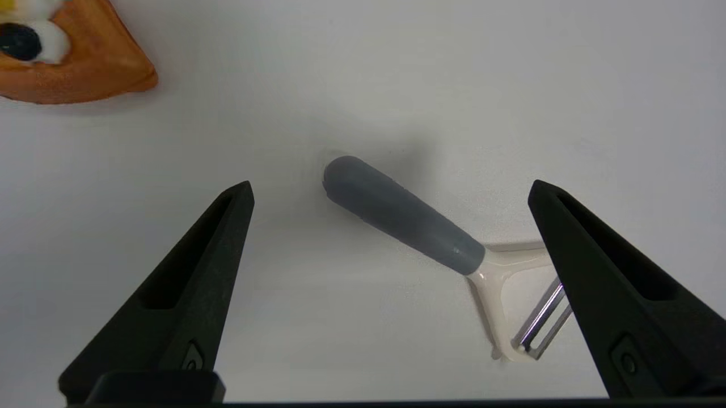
| the peeler at <404, 215> camera range | 17.1 cm |
| the surface at <494, 68> depth from viewpoint | 18.6 cm |
| the surface at <155, 368> → the peeler at <404, 215> length | 12.4 cm |
| the surface at <540, 304> to the surface at <509, 246> straight line | 3.6 cm |
| spatial distance the surface at <350, 86> to the surface at <574, 252> | 13.2 cm |
